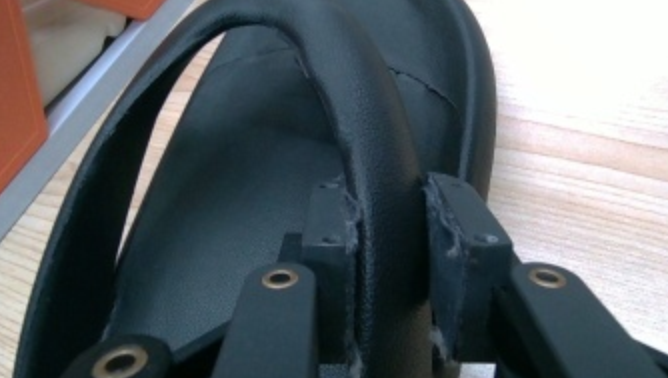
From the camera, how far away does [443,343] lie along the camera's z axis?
8.0 cm

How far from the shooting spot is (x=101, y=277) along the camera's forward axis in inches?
6.17

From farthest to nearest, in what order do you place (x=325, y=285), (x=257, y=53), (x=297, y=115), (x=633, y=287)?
(x=257, y=53), (x=297, y=115), (x=633, y=287), (x=325, y=285)

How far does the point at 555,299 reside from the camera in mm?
63

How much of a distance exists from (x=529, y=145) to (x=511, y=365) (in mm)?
108

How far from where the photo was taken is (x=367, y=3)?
187mm

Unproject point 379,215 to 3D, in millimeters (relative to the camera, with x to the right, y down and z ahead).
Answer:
(9, 5, 82)

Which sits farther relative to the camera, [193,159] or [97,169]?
[193,159]

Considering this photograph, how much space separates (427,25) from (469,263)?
0.129 meters

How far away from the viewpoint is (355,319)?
0.256 ft

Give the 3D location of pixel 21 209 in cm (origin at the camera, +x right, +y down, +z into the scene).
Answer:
(-12.8, 0.8, 18.3)

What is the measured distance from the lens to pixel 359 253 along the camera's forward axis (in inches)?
3.13

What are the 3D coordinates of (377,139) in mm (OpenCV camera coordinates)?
(9, -10, 87)

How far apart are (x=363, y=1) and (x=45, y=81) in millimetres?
139

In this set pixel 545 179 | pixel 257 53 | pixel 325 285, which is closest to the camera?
pixel 325 285

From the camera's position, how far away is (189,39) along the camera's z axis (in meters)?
0.135

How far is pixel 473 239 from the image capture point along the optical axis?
0.070m

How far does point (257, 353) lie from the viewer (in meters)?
0.055

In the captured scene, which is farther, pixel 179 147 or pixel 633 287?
pixel 179 147

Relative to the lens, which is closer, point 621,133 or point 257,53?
point 621,133

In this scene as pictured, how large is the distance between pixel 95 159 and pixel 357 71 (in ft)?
0.331

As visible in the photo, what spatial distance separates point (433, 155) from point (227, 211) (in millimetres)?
75

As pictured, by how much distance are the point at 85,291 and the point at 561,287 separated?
0.147 m
